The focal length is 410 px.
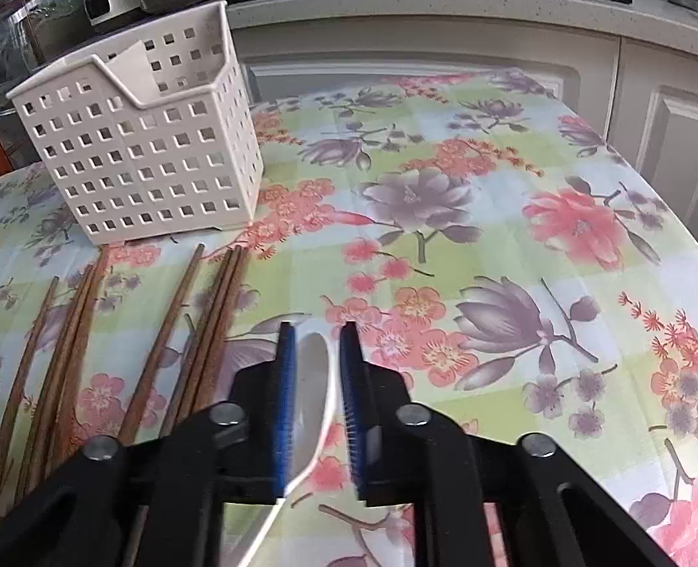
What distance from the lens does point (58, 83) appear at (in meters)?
0.18

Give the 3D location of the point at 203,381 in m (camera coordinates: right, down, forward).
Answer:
(-0.072, 0.051, 0.193)

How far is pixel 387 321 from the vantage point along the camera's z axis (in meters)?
0.21

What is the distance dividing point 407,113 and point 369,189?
5.39 inches

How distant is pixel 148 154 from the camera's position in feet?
0.74

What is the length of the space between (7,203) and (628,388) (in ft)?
2.10

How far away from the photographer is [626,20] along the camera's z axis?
0.36m

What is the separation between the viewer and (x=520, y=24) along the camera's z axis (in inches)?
17.76

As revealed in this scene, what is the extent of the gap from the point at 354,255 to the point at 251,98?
2.074ft

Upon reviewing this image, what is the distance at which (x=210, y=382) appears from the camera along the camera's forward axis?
0.19 m

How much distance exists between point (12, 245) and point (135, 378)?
26.9 centimetres

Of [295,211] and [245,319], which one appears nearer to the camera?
[245,319]

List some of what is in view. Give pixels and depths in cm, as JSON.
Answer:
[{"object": "white perforated utensil basket", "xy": [151, 151], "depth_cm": 22.5}, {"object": "table", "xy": [539, 263], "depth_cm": 22.6}]

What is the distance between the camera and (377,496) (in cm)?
7.2

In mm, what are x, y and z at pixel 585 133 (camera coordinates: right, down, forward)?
(230, -135, 324)

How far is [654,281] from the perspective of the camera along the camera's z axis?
20.1cm

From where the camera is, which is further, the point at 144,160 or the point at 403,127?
the point at 403,127

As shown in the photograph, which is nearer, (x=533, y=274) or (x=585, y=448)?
(x=585, y=448)
